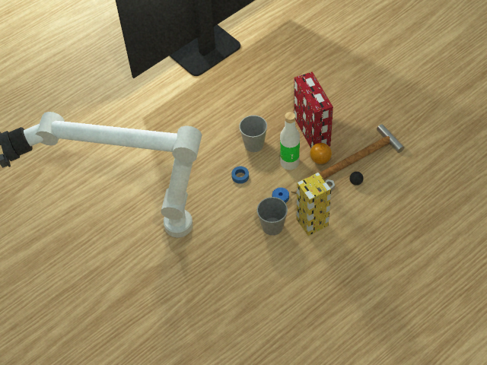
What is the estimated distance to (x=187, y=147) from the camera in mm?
2178

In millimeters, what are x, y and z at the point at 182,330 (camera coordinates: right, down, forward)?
(-172, 415, 2372)

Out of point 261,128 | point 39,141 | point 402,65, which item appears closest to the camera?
point 39,141

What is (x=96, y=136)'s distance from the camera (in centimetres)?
232.7

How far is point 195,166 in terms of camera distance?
2.70 metres

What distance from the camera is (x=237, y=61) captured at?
295.5 cm

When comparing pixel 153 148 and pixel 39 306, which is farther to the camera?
pixel 39 306

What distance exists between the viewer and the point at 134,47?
8.929ft

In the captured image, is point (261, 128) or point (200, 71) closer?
point (261, 128)

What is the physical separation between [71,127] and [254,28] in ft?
3.10

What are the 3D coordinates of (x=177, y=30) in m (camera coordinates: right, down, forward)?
(-0.219, -0.508, 2.817)

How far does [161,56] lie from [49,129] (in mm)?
598

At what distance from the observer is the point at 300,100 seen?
2660 mm

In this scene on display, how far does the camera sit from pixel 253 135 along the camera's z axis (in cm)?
274.8

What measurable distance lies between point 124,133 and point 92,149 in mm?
502

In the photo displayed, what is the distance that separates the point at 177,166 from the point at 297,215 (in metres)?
0.45

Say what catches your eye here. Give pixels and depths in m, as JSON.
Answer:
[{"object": "box", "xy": [313, 204], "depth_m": 2.402}, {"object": "monitor", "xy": [177, 33], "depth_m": 2.827}]

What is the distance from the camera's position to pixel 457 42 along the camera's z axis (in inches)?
116.68
